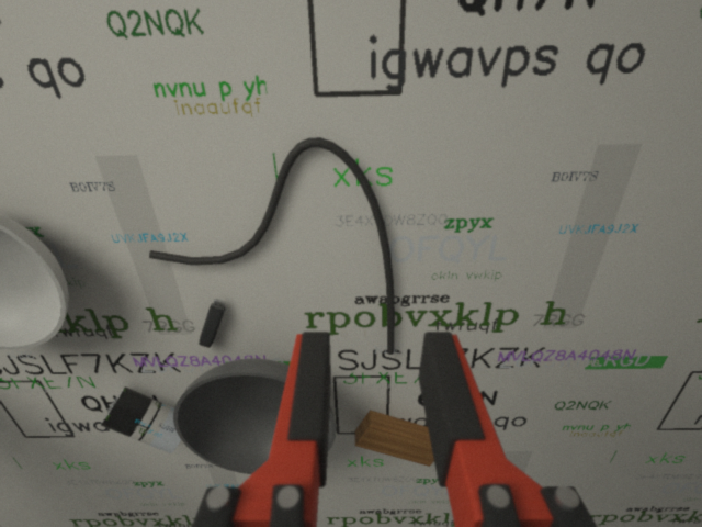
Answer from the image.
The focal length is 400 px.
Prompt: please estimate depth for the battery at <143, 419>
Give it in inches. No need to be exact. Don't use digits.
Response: Thirteen inches.

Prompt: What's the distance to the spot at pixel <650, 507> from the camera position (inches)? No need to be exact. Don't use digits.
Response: Seventeen inches.

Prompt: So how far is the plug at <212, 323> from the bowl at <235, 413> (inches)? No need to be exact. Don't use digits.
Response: Four inches.

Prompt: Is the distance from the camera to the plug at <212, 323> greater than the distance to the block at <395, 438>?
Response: No.

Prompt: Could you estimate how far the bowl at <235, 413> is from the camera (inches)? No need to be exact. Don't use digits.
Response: Fourteen inches.

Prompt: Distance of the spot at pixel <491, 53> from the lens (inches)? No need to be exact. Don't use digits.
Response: Eight inches.

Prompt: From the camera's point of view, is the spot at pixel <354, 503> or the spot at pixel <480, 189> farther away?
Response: The spot at pixel <354, 503>.

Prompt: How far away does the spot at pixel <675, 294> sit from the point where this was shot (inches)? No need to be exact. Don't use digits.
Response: Eleven inches.

